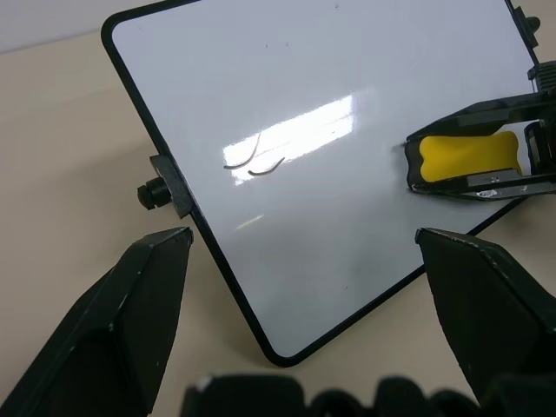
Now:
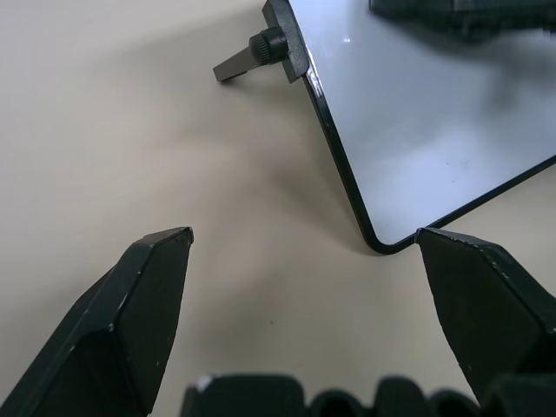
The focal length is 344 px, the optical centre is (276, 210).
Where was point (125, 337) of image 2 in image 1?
on the gripper
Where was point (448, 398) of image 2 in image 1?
on the gripper
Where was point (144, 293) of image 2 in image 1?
on the gripper
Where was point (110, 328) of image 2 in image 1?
on the gripper
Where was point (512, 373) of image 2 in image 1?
on the gripper
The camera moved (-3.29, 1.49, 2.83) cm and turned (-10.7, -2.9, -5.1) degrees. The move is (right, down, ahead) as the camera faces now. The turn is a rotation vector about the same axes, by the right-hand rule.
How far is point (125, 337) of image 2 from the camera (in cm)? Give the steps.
Match in image 1: it moves with the camera, so can't triangulate
Estimated depth ~ 6.1 cm
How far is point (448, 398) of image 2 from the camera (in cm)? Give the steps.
Match in image 1: it moves with the camera, so can't triangulate
Estimated depth ~ 5.6 cm
